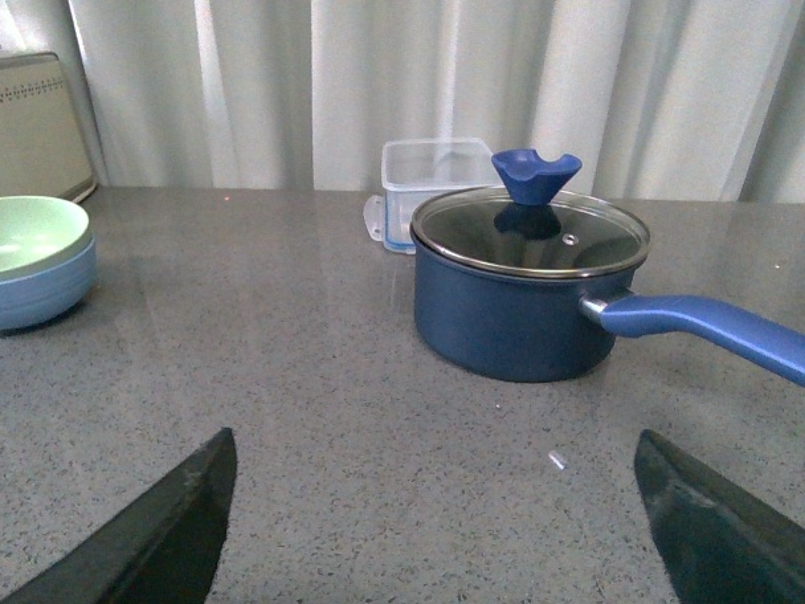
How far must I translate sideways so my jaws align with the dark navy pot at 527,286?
right 8.2 cm

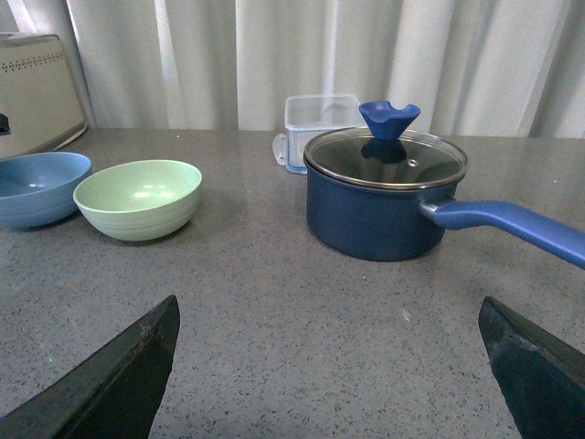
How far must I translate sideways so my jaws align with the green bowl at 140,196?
left 20.5 cm

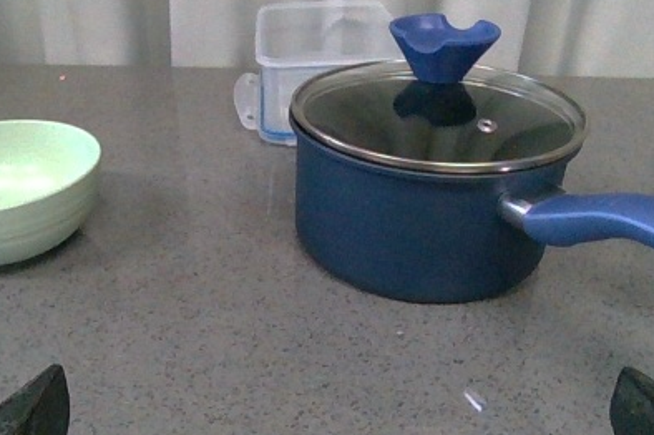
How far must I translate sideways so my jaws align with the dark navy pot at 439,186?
right 7.5 cm

